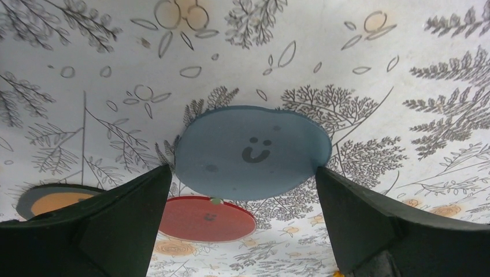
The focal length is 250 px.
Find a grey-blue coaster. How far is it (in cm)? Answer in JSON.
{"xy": [252, 150], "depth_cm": 13.4}
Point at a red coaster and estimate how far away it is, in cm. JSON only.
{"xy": [199, 221], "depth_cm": 19.9}
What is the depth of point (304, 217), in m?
0.202
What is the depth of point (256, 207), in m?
0.187
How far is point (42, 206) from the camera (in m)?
0.176
